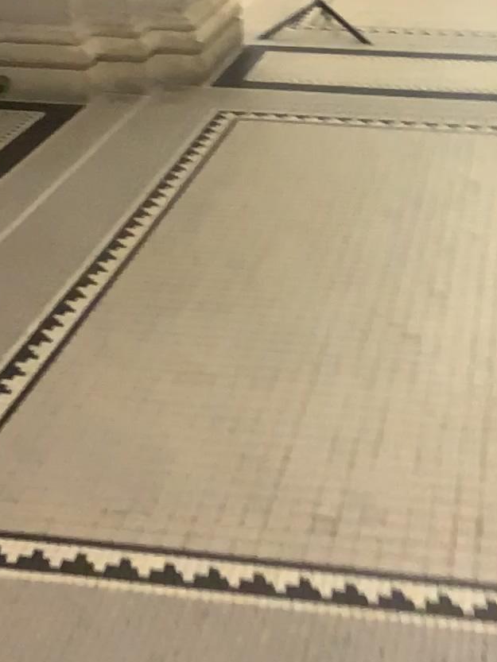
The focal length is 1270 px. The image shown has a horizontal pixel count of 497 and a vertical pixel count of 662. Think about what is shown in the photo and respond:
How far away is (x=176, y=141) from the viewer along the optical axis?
437 centimetres

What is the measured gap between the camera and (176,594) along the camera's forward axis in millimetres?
2269

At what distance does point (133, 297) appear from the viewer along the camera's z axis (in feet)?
10.9

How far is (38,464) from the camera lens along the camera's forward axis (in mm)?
2631

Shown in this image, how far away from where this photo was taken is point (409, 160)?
423 cm

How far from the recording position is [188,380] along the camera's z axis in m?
2.92

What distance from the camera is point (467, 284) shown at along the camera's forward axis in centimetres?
335

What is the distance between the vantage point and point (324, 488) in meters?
2.53

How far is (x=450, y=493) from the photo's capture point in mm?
2504
